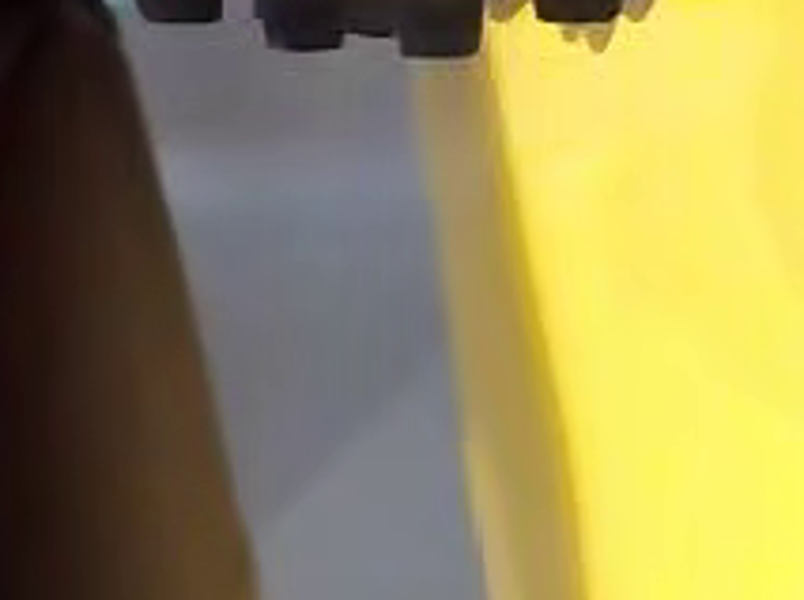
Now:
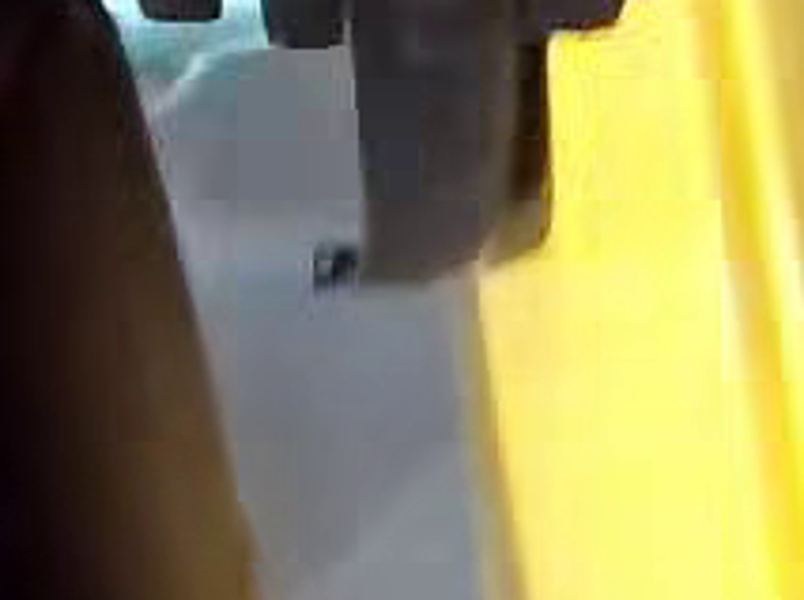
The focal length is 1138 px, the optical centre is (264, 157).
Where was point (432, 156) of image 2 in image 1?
moved
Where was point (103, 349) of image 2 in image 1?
on the gripper
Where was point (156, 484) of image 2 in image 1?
on the gripper
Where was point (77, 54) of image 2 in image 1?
on the gripper
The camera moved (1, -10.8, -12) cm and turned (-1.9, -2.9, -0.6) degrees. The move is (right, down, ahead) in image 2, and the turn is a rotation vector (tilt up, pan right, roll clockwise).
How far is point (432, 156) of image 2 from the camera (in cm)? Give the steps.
Same point in image 1: it moved, so can't triangulate
Depth: about 10.3 cm
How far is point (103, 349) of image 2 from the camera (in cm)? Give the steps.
Same point in image 1: it moves with the camera, so can't triangulate
Depth: about 6.3 cm
